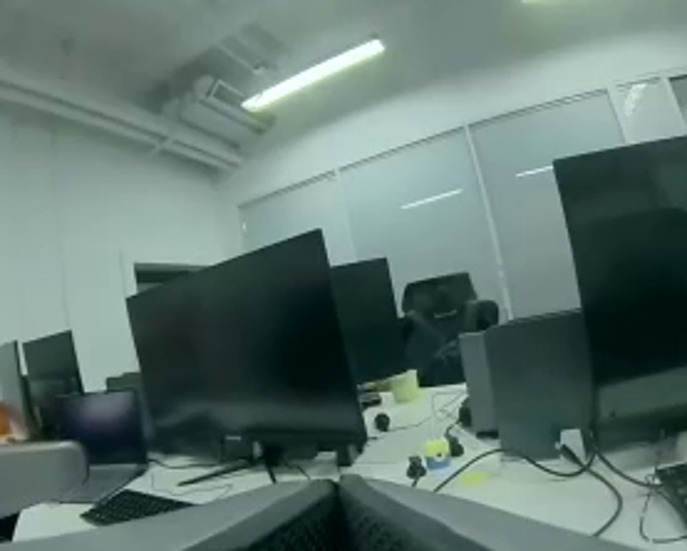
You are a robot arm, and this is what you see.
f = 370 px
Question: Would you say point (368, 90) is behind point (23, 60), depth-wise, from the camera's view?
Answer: yes

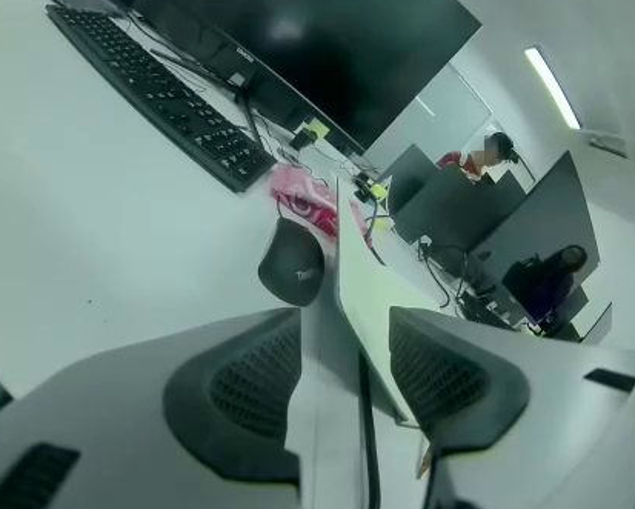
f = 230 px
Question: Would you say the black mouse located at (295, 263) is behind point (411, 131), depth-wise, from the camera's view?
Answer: no

